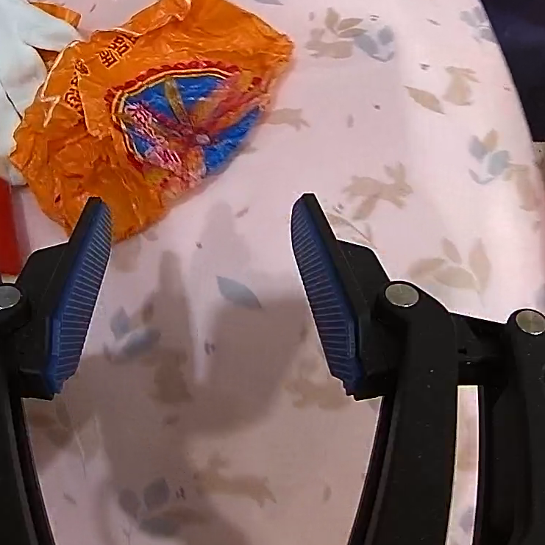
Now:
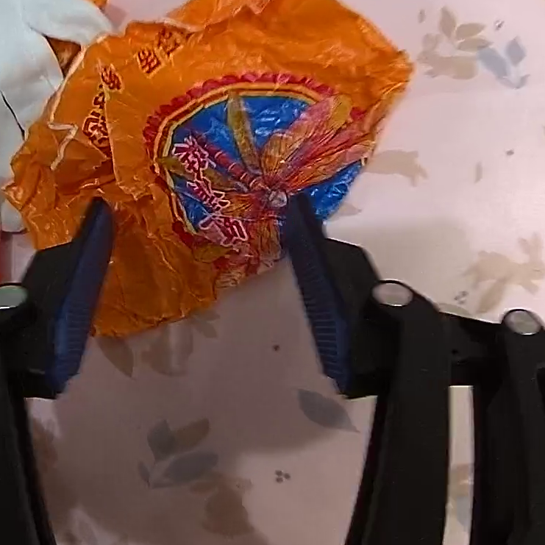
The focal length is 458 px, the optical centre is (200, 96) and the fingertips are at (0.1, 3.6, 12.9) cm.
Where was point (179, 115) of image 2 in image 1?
[130, 91]
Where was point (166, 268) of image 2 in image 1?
[126, 190]
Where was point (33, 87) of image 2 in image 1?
[27, 86]
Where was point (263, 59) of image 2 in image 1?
[188, 53]
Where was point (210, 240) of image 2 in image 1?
[154, 164]
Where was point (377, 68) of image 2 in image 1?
[266, 47]
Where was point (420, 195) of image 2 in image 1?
[303, 138]
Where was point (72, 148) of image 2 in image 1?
[57, 110]
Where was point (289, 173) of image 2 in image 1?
[210, 123]
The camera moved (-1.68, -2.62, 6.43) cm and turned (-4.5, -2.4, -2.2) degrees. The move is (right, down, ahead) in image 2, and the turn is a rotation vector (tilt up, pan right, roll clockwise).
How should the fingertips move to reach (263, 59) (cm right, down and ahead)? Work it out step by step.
In image 1: (188, 53)
Lens distortion: small
With the camera's turn undone = (188, 53) rotated by (4.5, 2.4, 2.2) degrees = (210, 16)
Parallax in x = 210 - 263 = -53 px
Pixels from centre = 210 - 200 = 10 px
Depth = (focal length · move right - pixels from centre · move ahead) / parallax = (458 · (-1.68) - 10 · 6.43) / (-53) = (-769.44 - 64.3) / (-53) = -833.74 / (-53) = 15.7 cm
Right of the camera = (x - centre x) · depth / focal length = (263 - 200) · 15.7 / 458 = 2.2 cm
Down from the camera = (y - centre y) · depth / focal length = (59 - 96) · 15.7 / 458 = -1.3 cm
From the fingertips = (right, down, depth) - fingertips = (2.2, -1.3, 15.7) - (0.1, 3.6, 12.9) = (2.1, -4.9, 2.8) cm
Would closing now pinch that exact spot? no
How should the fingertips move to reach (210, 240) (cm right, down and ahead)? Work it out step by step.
In image 1: (154, 164)
Lens distortion: small
With the camera's turn undone = (154, 164) rotated by (4.5, 2.4, 2.2) degrees = (172, 126)
Parallax in y = 126 - 240 = -114 px
Pixels from centre = 126 - 96 = 30 px
Depth = (focal length · move down - pixels from centre · move ahead) / parallax = (458 · (-2.62) - 30 · 6.43) / (-114) = (-1199.96 - 192.9) / (-114) = -1392.86 / (-114) = 12.2 cm
Right of the camera ≈ 0.3 cm
Down from the camera ≈ 4.0 cm
From the fingertips = (right, down, depth) - fingertips = (0.3, 4.0, 12.2) - (0.1, 3.6, 12.9) = (0.2, 0.4, -0.7) cm
Would closing now pinch that exact spot? yes
